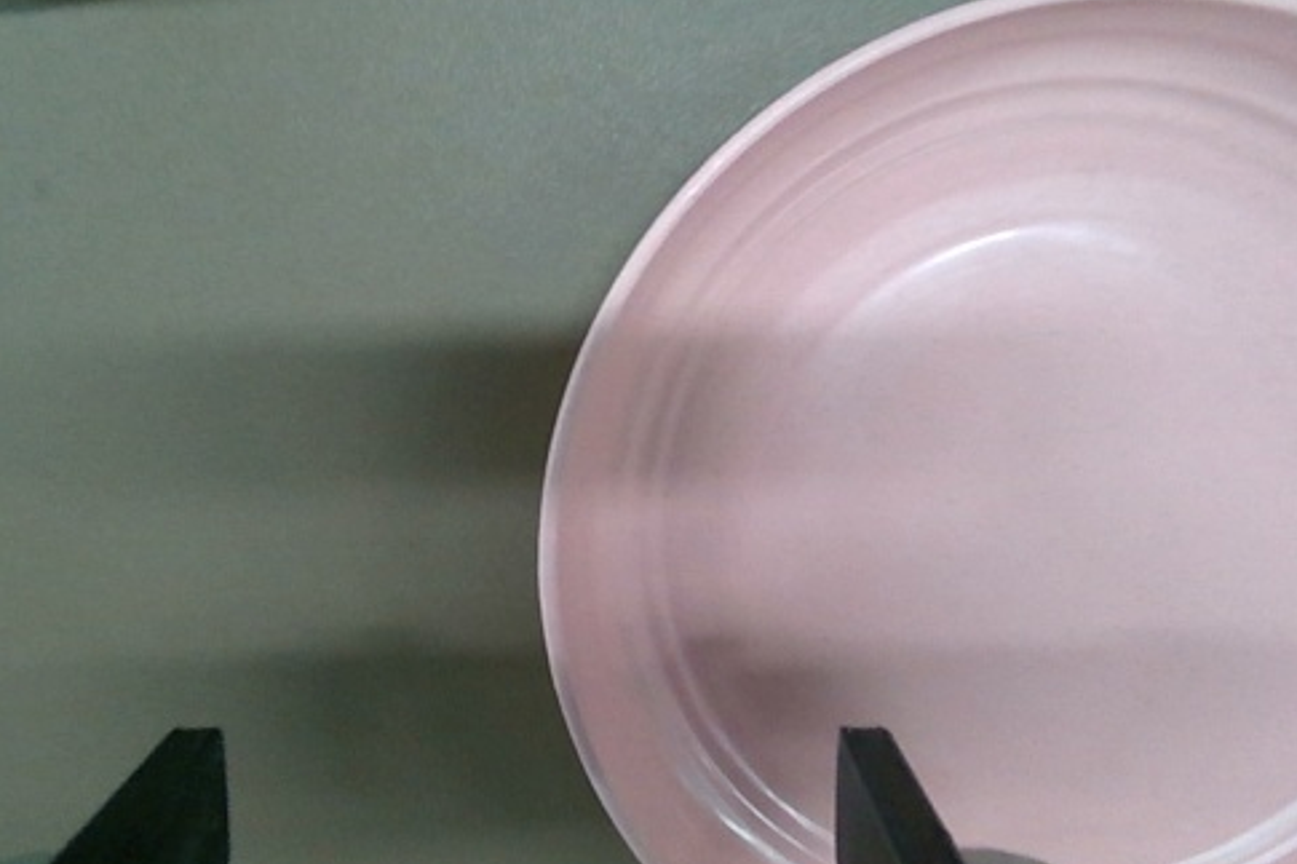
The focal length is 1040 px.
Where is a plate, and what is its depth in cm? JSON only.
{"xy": [1004, 426], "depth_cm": 19.8}
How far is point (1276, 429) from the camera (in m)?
0.196
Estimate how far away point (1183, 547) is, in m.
0.199
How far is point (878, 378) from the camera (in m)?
0.198
